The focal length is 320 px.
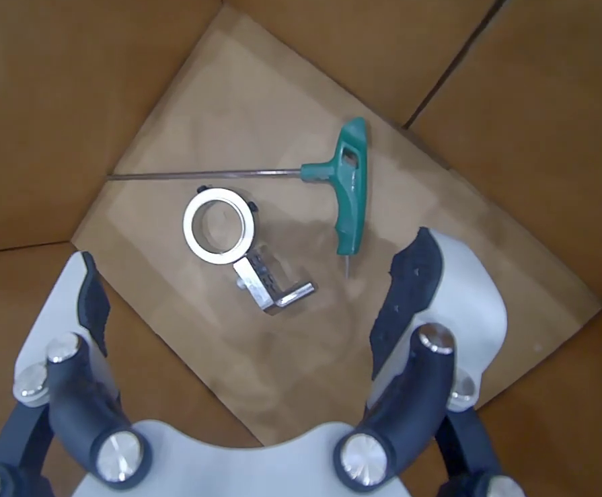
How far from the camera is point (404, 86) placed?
141 mm

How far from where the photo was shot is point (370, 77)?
0.512 ft

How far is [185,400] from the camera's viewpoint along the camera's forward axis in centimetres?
21.1

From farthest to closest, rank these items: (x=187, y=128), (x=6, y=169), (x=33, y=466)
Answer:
(x=187, y=128)
(x=6, y=169)
(x=33, y=466)

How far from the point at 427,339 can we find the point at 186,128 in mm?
197

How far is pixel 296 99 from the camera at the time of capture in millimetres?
194

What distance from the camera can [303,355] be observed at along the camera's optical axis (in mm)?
219

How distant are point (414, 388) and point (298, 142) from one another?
161 mm

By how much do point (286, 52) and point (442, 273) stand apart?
0.560 ft

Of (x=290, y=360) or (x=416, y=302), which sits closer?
(x=416, y=302)

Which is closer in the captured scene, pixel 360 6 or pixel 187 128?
pixel 360 6

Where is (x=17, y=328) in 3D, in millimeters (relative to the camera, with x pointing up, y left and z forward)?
(-45, 157, 155)

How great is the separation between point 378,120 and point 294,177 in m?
0.060

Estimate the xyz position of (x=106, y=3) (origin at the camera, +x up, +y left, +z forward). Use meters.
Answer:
(0.113, 0.088, 0.125)

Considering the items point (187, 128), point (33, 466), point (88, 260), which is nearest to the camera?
point (33, 466)

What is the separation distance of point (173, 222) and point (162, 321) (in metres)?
0.076

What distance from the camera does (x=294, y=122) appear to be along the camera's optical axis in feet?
0.646

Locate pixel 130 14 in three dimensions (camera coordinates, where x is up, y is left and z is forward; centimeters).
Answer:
(11.7, 8.4, 14.0)

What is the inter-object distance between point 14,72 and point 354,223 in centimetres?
18.2

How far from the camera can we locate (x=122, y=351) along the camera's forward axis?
0.200 metres

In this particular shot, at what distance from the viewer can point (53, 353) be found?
0.071 m

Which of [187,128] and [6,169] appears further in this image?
[187,128]

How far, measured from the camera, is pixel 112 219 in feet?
0.742
